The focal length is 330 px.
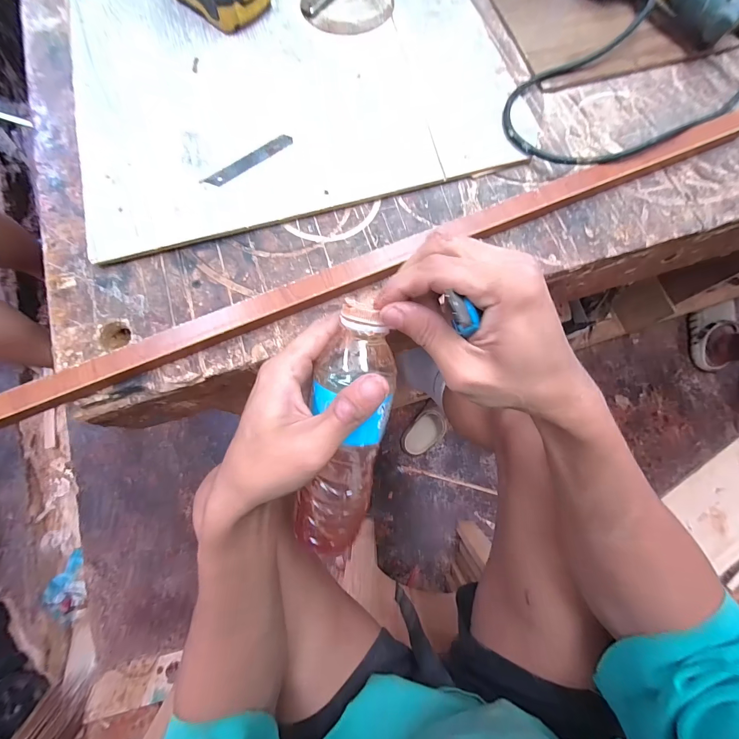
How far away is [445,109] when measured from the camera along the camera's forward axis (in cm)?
36.6

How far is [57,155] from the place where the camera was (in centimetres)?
35.1

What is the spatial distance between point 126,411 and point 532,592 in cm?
41.9

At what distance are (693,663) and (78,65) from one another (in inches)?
30.52

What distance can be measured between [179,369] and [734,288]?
144.2 cm

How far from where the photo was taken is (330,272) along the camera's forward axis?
0.996 feet

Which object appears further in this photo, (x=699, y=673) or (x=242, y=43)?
(x=242, y=43)

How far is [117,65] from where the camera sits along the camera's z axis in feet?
1.234

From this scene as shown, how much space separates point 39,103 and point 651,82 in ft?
2.311

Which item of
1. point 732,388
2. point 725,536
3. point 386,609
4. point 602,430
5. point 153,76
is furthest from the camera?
point 732,388

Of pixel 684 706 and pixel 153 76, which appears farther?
pixel 153 76

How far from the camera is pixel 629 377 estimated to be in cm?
114.8

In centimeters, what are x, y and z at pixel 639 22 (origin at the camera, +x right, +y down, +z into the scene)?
(31.0, -39.8, 37.9)

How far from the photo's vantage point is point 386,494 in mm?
1056

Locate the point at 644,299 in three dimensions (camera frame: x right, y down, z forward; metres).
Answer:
(0.712, -0.182, 0.854)

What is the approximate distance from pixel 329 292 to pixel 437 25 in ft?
1.241

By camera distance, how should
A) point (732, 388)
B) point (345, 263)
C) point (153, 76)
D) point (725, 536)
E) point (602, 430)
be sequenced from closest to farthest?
point (602, 430) < point (345, 263) < point (153, 76) < point (725, 536) < point (732, 388)

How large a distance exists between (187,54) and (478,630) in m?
0.756

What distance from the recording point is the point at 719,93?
0.386m

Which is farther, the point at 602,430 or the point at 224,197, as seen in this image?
the point at 224,197

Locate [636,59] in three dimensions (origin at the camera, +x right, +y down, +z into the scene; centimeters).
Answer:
(31.0, -36.1, 38.4)

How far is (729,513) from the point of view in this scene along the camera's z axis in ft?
3.281

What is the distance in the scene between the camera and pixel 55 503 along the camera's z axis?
111.8 centimetres
